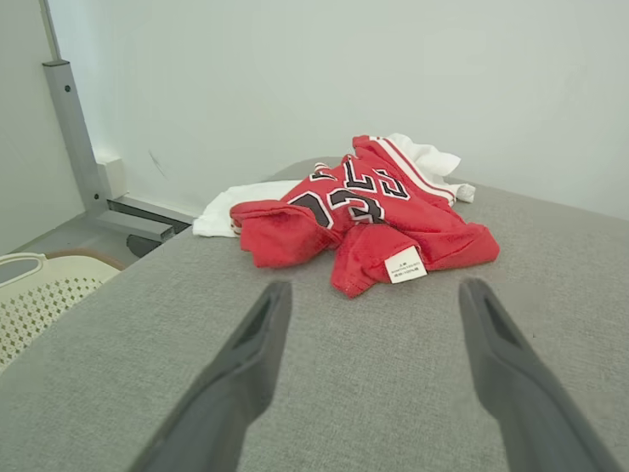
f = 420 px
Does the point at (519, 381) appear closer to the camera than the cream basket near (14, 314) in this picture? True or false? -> true
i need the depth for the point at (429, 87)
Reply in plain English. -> About 65.2 cm.
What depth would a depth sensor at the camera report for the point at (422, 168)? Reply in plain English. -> Somewhere near 47.6 cm.
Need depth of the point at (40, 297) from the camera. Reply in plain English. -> I'd say 70.5 cm.
